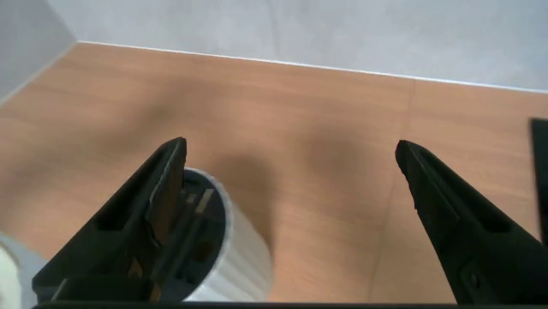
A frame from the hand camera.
Please compute the straight-line distance between point (60, 207) and point (442, 29). Give it in centimeters. Number only. -> 81.8
Looking at this photo, what's the depth of point (245, 114) (centimeters)? Number only. -> 64.2
Measured from the camera, is point (60, 207) farther than point (64, 42)? Answer yes or no. -> No.
What depth would a depth sensor at the camera report for point (442, 29) (centimeters)? Number only. -> 49.5
Of point (486, 23) and point (125, 35), which sits deeper in the scene? -> point (125, 35)
